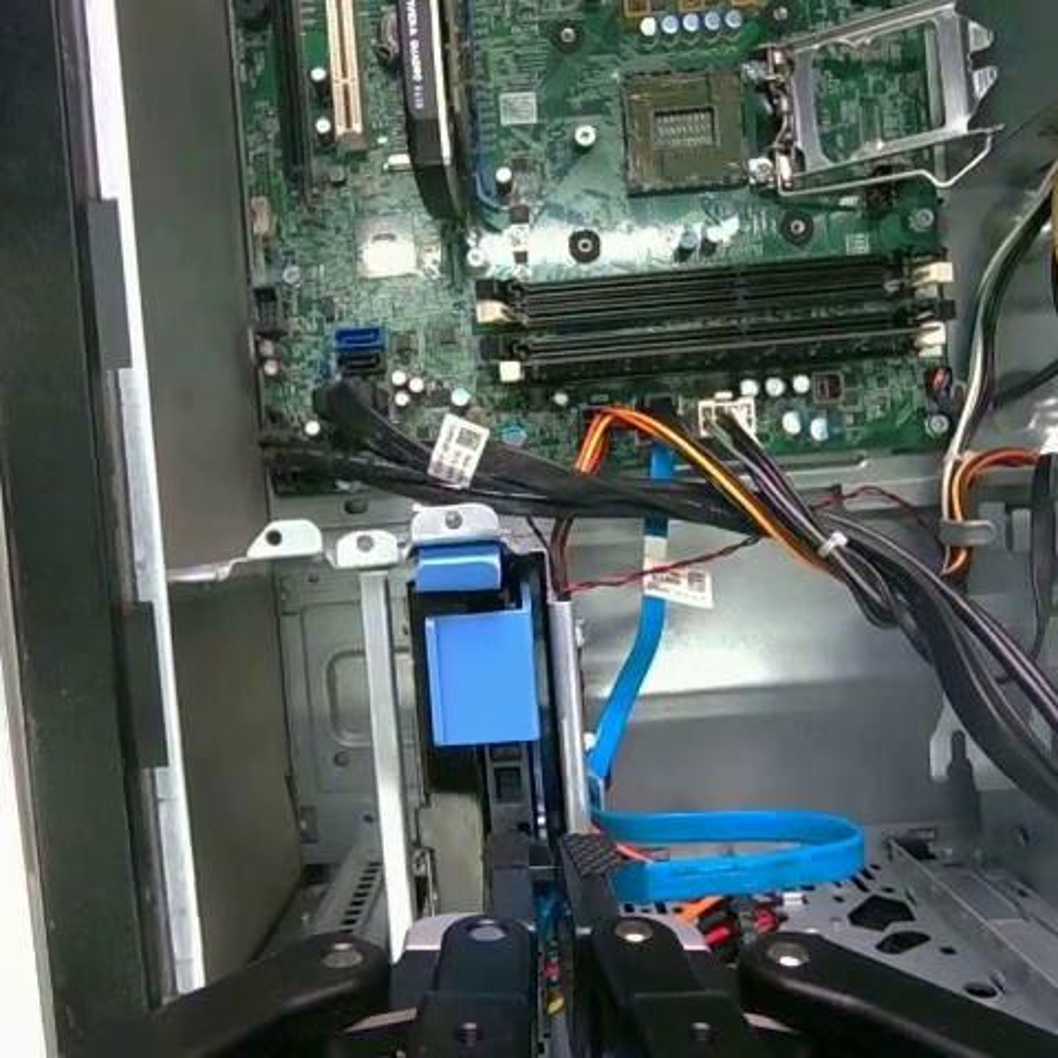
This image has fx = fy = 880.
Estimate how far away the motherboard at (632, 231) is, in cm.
31.3
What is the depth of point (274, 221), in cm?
31.3
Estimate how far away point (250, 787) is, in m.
0.271
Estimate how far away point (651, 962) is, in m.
0.106
